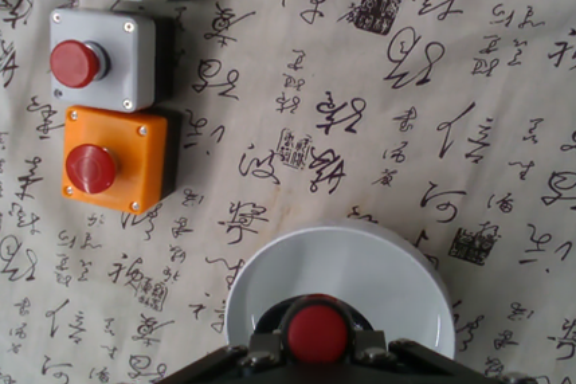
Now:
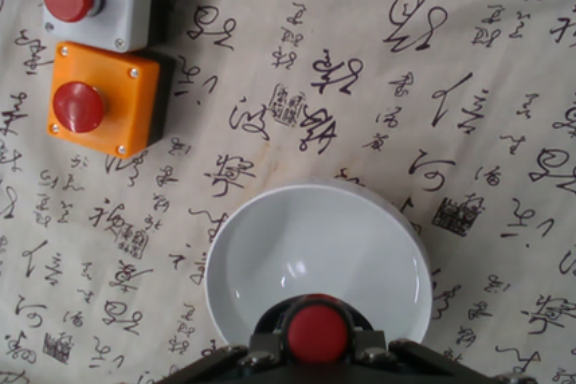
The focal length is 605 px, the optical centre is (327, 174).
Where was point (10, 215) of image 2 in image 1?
[31, 277]
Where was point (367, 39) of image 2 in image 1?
[367, 78]
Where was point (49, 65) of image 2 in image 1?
[60, 128]
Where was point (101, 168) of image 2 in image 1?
[117, 224]
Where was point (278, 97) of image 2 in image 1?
[285, 141]
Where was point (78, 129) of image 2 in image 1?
[92, 190]
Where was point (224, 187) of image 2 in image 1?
[239, 233]
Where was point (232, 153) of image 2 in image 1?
[245, 200]
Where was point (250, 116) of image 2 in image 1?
[259, 162]
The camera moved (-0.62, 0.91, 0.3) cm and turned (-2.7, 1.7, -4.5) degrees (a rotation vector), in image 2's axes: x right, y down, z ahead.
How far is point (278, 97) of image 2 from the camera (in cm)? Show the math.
Same point in image 1: (285, 141)
Lens distortion: small
With the camera's turn undone = (285, 141) rotated by (2.7, -1.7, 4.5) degrees = (271, 108)
Shift in y = 108 - 97 = 11 px
Pixels from centre = 108 - 174 = -66 px
Depth = (focal length × move down - pixels from centre × move ahead) / shift = (605 × 0.91 - (-66) × 0.3) / 11 = (550.55 - (-19.8)) / 11 = 570.35 / 11 = 51.9 cm
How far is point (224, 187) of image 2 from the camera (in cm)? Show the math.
Same point in image 1: (239, 233)
Lens distortion: small
With the camera's turn undone = (239, 233) rotated by (2.7, -1.7, 4.5) degrees = (218, 197)
Shift in y = 197 - 187 = 10 px
Pixels from centre = 197 - 174 = 23 px
Depth = (focal length × move down - pixels from centre × move ahead) / shift = (605 × 0.91 - 23 × 0.3) / 10 = (550.55 - 6.9) / 10 = 543.65 / 10 = 54.4 cm
